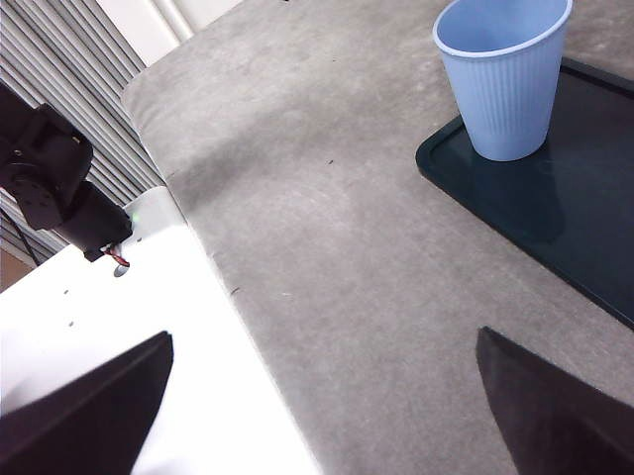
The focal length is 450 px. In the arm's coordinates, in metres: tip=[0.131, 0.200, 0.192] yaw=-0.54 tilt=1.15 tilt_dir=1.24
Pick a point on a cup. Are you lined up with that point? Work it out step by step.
Cup: at (505, 121)
Spot straight below the gripper: below the image
Offset right in the image ~ 0.087 m
Offset up in the image ~ 0.213 m
Image right, in the arm's axes = (cos(yaw), sin(yaw)) = (cos(-0.54), sin(-0.54)) = (0.858, -0.514)
Image up, in the arm's axes = (-sin(yaw), cos(yaw)) = (0.514, 0.858)
Move = offset right * image right + offset up * image up = 0.087 * (0.858, -0.514) + 0.213 * (0.514, 0.858) = (0.184, 0.138) m
Goal = tip + move = (0.131, 0.200) + (0.184, 0.138) = (0.315, 0.338) m
Distance to move = sqrt(0.184**2 + 0.138**2) = 0.230 m
Lined up (within 0.02 m)? 0.230 >= 0.02, so no
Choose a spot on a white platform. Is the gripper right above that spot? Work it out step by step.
White platform: at (71, 316)
Spot straight below the gripper: below the image
Offset right in the image ~ -0.349 m
Offset up in the image ~ 0.181 m
Image right, in the arm's axes = (cos(yaw), sin(yaw)) = (cos(-0.54), sin(-0.54)) = (0.858, -0.514)
Image up, in the arm's axes = (-sin(yaw), cos(yaw)) = (0.514, 0.858)
Move = offset right * image right + offset up * image up = -0.349 * (0.858, -0.514) + 0.181 * (0.514, 0.858) = (-0.206, 0.335) m
Goal = tip + move = (0.131, 0.200) + (-0.206, 0.335) = (-0.075, 0.535) m
Distance to move = sqrt((-0.206)**2 + 0.335**2) = 0.393 m
Lined up (within 0.02 m)? 0.393 >= 0.02, so no
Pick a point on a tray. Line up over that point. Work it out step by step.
Tray: at (562, 200)
Spot straight below the gripper: below the image
Offset right in the image ~ 0.110 m
Offset up in the image ~ 0.173 m
Image right, in the arm's axes = (cos(yaw), sin(yaw)) = (cos(-0.54), sin(-0.54)) = (0.858, -0.514)
Image up, in the arm's axes = (-sin(yaw), cos(yaw)) = (0.514, 0.858)
Move = offset right * image right + offset up * image up = 0.110 * (0.858, -0.514) + 0.173 * (0.514, 0.858) = (0.183, 0.092) m
Goal = tip + move = (0.131, 0.200) + (0.183, 0.092) = (0.314, 0.292) m
Distance to move = sqrt(0.183**2 + 0.092**2) = 0.205 m
Lined up already (within 0.02 m)? 0.205 >= 0.02, so no
